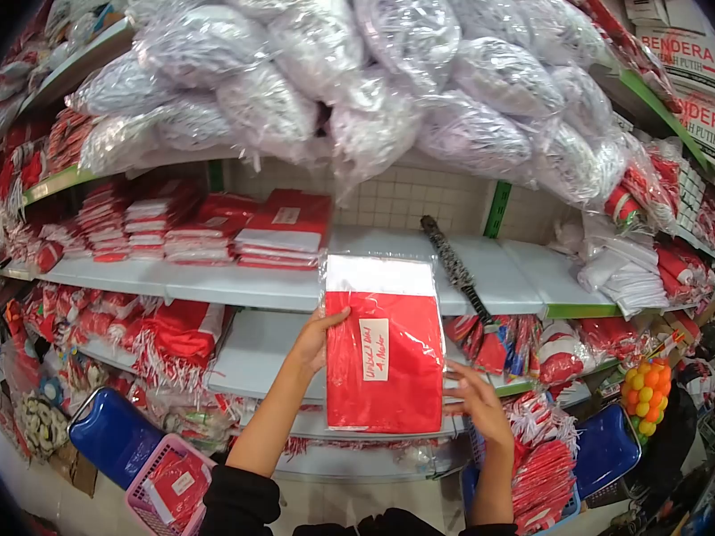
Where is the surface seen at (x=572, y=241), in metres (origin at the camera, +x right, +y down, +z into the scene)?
(0.774, -0.100, 0.770)

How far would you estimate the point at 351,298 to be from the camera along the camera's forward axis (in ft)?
1.362

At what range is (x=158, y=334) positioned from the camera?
64.4 cm

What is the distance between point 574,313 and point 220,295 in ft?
2.797

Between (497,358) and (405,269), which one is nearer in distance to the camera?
(405,269)

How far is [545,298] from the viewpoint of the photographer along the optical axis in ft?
1.841

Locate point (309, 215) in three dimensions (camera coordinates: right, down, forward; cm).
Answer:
(-11.7, -12.8, 65.4)

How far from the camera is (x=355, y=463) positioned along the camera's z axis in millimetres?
1056

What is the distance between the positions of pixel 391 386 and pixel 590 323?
2.956 ft

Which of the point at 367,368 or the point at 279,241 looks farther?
the point at 279,241

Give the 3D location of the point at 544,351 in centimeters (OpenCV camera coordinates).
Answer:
(63.3, 28.4, 74.4)

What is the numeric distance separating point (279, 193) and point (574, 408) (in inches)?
64.83

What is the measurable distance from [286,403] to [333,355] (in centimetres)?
10.5

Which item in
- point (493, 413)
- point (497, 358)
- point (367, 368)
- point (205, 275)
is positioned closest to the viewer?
point (493, 413)

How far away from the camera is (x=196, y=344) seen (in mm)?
664

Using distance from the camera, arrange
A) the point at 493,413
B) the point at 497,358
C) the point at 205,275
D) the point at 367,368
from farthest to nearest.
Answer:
the point at 497,358, the point at 205,275, the point at 367,368, the point at 493,413

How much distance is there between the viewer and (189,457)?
66.0cm

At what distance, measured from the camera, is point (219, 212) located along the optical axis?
0.667m

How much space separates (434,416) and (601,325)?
0.898 metres

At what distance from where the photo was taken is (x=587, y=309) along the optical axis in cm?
56.2

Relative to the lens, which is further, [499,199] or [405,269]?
[499,199]

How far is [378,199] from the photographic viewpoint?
804mm

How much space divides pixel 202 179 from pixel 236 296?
0.441m
